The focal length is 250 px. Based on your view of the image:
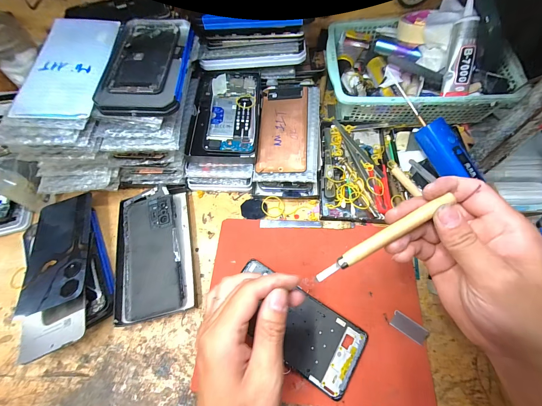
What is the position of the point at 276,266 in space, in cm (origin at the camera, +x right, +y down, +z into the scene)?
(0.7, 8.1, 32.1)

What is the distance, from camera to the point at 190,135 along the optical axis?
1.216 ft

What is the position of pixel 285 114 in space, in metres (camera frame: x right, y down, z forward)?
(0.021, -0.134, 0.382)

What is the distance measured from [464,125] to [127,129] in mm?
489

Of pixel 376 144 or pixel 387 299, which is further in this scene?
pixel 376 144

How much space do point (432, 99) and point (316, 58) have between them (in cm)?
20.7

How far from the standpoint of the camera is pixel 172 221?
353 millimetres

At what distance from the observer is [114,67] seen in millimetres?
307

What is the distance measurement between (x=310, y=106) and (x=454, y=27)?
0.702ft

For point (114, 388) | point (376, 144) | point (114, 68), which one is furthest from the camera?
point (376, 144)

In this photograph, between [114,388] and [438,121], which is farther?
[438,121]

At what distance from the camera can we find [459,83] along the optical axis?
1.156 ft

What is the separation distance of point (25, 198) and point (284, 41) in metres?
0.44

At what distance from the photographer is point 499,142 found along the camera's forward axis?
0.31 metres

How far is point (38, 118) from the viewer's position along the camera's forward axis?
261mm

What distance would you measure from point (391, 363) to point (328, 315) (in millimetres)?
78

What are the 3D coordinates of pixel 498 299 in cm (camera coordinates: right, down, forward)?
(14.7, 6.2, 16.3)

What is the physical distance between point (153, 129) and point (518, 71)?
49.8 centimetres

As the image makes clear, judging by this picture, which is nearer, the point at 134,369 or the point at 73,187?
the point at 134,369

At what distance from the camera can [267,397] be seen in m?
0.17

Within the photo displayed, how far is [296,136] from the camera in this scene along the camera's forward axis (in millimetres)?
364

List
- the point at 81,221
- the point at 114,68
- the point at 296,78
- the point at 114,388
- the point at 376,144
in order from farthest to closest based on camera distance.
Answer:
the point at 296,78, the point at 376,144, the point at 81,221, the point at 114,68, the point at 114,388

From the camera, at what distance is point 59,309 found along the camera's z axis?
0.964 ft
